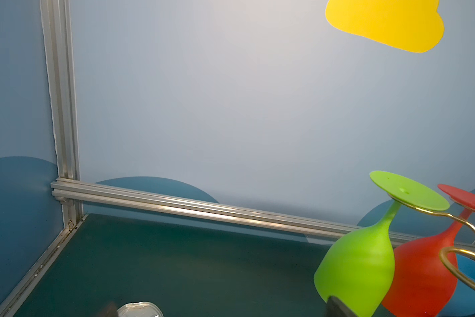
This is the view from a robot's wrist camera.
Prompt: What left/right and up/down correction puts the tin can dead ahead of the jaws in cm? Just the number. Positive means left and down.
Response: (+10.9, +21.4)

